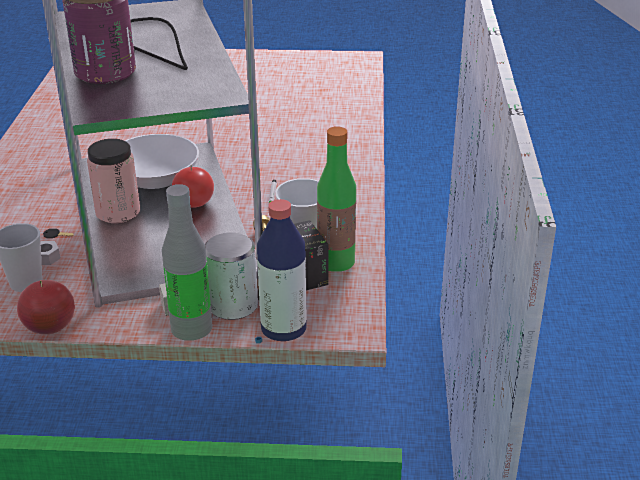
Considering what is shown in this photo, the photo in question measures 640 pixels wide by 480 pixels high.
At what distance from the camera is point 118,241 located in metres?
1.532

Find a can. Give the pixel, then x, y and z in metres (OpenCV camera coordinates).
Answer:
[232, 275], at (-0.124, 0.050, 1.336)

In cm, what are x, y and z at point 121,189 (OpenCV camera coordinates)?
(-32.3, -8.2, 154.0)

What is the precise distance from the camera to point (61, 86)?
121.3cm

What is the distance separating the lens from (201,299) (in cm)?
131.7

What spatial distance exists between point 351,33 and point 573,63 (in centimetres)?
102.6

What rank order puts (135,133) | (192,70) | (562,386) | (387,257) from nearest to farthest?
1. (192,70)
2. (135,133)
3. (562,386)
4. (387,257)

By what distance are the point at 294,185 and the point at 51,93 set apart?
2.435ft

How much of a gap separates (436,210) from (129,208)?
5.613 ft

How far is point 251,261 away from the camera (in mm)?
1346

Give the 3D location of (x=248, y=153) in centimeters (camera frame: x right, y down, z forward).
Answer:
(-13.7, -16.6, 180.9)

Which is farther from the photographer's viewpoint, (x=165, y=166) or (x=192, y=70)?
(x=165, y=166)

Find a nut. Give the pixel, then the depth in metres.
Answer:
(49, 252), 1.497 metres

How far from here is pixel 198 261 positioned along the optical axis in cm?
128.2

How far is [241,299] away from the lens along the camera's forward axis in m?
1.364

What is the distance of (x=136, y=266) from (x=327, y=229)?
30.4 centimetres

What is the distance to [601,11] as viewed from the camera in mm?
4665

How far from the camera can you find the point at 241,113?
1.309 metres

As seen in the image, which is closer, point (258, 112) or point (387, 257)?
point (258, 112)
